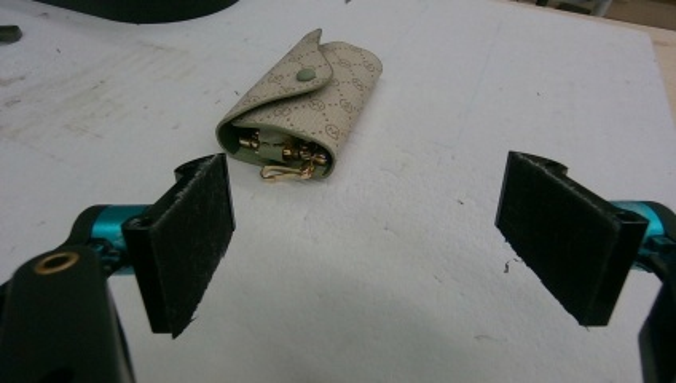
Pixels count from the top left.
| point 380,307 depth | 13.2 centimetres |
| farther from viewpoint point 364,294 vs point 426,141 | point 426,141 |
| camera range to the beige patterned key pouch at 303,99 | 17.8 centimetres |
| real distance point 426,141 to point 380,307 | 10.6 centimetres |
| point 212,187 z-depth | 9.4 centimetres |
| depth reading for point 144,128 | 20.1 centimetres |
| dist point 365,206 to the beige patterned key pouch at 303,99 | 6.4 centimetres |
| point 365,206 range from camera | 16.6 centimetres |
